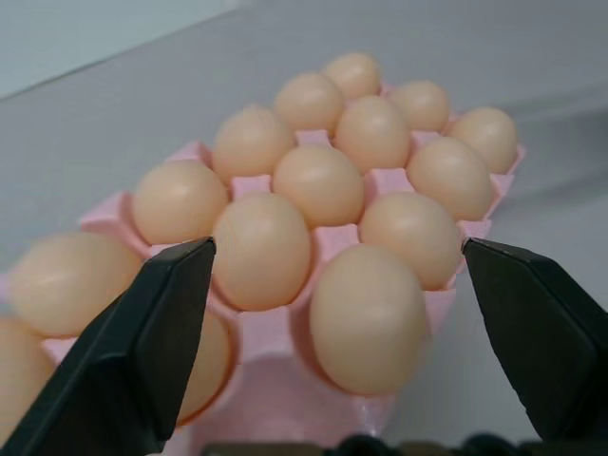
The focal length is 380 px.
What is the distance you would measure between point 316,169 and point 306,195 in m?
0.012

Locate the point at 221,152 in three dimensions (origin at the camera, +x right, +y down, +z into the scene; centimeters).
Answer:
(-3.6, -3.5, 16.6)

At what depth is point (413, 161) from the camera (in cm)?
17.2

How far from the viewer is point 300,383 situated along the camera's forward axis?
120 millimetres

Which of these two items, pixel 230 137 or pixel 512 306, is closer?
pixel 512 306

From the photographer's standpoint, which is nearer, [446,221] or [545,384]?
[545,384]

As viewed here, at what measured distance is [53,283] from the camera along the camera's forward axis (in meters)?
0.115

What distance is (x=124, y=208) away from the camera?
0.150 m

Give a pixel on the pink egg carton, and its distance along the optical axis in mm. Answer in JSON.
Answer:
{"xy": [263, 334], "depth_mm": 119}

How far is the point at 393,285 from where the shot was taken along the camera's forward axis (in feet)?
0.367

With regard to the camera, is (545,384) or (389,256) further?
(389,256)

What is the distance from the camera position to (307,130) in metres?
0.191

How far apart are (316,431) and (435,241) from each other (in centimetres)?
7.6

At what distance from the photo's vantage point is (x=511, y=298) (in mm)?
81

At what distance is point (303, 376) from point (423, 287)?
0.174 feet

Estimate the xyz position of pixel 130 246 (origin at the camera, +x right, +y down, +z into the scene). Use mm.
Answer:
(-65, 6, 141)

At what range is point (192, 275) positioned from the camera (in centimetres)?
8.3
